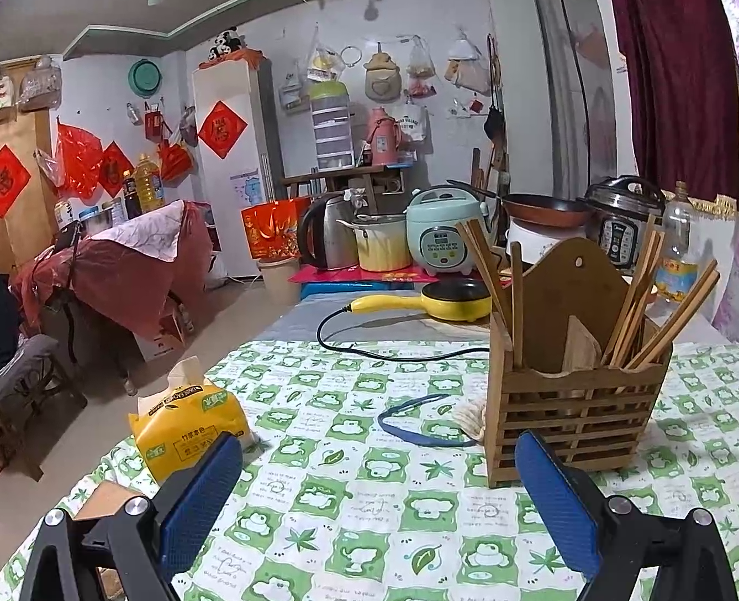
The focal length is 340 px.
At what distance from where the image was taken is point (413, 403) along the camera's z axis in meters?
0.370

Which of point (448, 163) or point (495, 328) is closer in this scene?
point (495, 328)

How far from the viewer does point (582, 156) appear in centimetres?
180.8

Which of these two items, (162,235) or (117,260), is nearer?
(117,260)

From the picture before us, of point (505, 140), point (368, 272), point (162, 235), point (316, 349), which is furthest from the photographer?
point (505, 140)

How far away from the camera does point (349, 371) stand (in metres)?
0.460

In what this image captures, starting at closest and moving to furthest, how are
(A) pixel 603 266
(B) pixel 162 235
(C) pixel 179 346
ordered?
(A) pixel 603 266 → (B) pixel 162 235 → (C) pixel 179 346

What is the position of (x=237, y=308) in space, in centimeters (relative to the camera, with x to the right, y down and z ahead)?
(-85.5, 3.6, 208.6)

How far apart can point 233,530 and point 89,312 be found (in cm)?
206.6

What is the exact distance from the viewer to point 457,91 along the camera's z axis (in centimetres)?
194.5

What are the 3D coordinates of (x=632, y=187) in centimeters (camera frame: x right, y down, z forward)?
(73.7, -35.0, 71.5)

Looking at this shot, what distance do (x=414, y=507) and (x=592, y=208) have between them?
33.21 inches

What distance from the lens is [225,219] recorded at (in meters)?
2.381

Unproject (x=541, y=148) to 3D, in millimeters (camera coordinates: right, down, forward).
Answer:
(1080, -1008, 1828)

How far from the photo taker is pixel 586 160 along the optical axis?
181.3 cm

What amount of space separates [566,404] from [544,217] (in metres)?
0.624

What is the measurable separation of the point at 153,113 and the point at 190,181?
73.7 centimetres

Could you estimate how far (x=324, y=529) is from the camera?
0.219m

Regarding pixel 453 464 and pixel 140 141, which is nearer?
pixel 453 464

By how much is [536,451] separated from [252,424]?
13.43 inches

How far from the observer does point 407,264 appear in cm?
95.4

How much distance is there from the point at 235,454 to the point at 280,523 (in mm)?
180

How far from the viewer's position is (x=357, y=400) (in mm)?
394
